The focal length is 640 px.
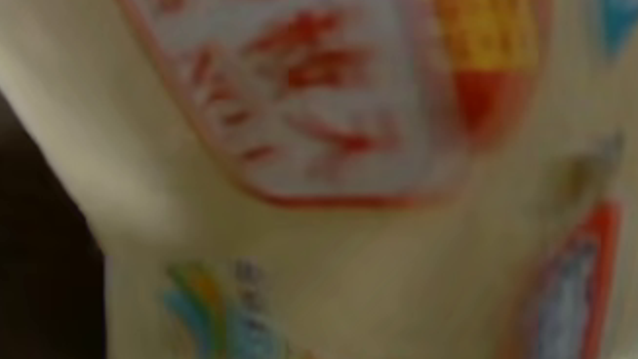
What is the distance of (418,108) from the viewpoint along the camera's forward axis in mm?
63

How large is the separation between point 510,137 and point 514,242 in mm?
12

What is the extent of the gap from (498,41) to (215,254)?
37 millimetres

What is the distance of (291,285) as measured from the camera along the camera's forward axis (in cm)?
6.7

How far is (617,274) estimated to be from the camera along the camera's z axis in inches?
3.04

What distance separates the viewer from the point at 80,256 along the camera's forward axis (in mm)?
96

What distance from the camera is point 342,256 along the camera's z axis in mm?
67

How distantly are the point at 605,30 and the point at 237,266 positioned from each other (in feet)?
0.16

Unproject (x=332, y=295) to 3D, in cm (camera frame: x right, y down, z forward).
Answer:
(0.2, 1.2, 6.7)

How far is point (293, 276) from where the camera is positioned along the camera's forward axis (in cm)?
6.7

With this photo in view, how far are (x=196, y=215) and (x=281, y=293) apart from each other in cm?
1.2

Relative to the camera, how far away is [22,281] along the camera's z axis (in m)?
0.10

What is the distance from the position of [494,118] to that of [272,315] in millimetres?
31

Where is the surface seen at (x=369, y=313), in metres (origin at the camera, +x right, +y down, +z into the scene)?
(0.006, 0.014, 0.067)

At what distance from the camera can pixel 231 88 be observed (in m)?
0.06

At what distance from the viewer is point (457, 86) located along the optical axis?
0.206ft

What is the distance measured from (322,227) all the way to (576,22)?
0.04 m

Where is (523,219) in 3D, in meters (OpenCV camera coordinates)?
(0.023, 0.004, 0.068)
